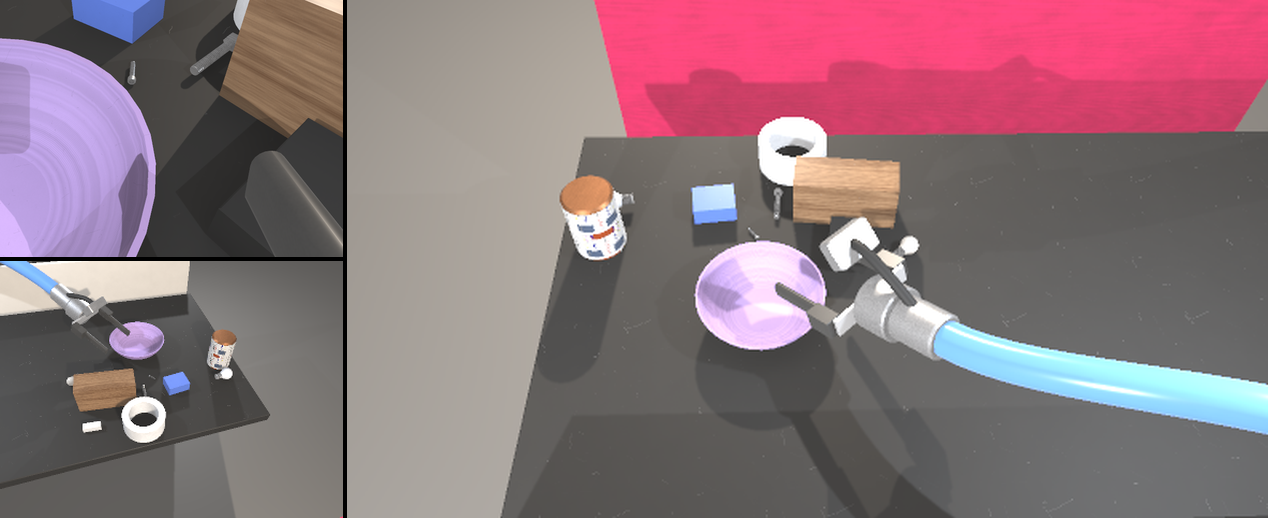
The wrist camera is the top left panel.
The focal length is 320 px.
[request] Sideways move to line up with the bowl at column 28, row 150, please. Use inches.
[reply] left by 1.9 inches
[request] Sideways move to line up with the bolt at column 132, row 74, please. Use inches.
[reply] right by 0.5 inches
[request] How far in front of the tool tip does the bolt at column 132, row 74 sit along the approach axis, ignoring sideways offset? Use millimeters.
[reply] 142 millimeters
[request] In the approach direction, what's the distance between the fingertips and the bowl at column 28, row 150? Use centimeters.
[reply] 7.7 centimeters
